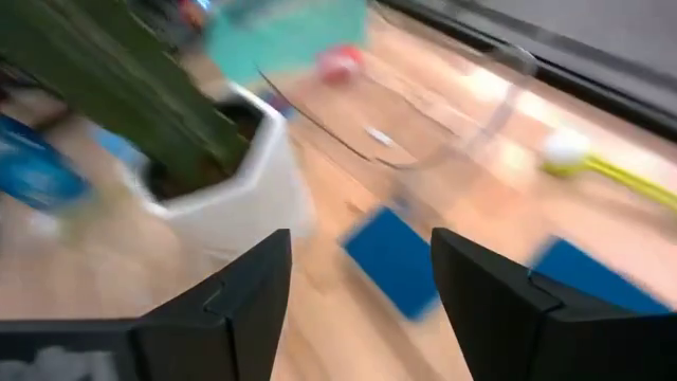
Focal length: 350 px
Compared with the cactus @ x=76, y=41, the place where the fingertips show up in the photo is lower.
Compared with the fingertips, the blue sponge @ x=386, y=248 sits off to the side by 39 millimeters to the right.
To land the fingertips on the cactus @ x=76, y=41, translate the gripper 152 millimeters to the left, 65 millimeters up and 105 millimeters forward.
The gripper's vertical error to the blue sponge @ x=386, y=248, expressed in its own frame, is 117 millimeters down.
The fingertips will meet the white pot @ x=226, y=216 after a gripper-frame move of 100 millimeters to the left, 65 millimeters down and 160 millimeters forward.
